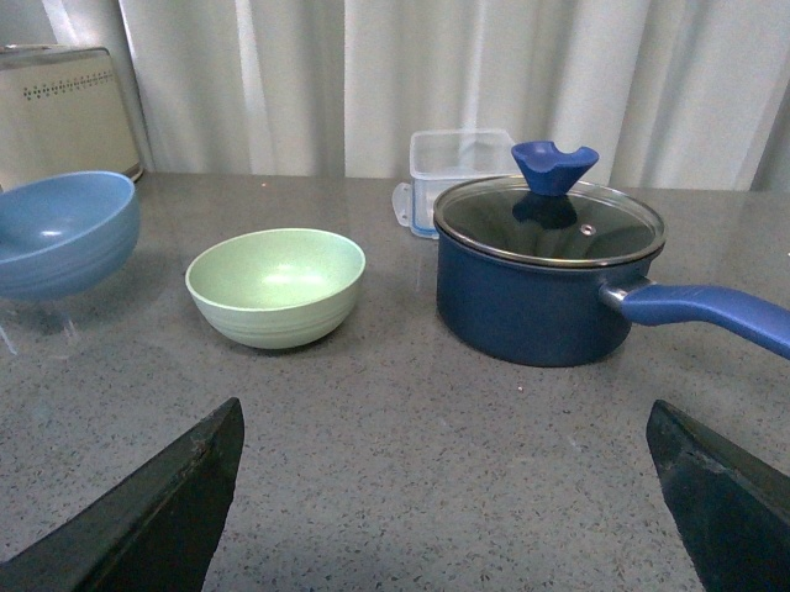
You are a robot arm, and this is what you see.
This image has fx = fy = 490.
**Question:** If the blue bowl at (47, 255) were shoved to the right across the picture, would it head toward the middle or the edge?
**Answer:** the middle

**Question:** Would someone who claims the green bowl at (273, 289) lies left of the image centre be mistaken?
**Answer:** no

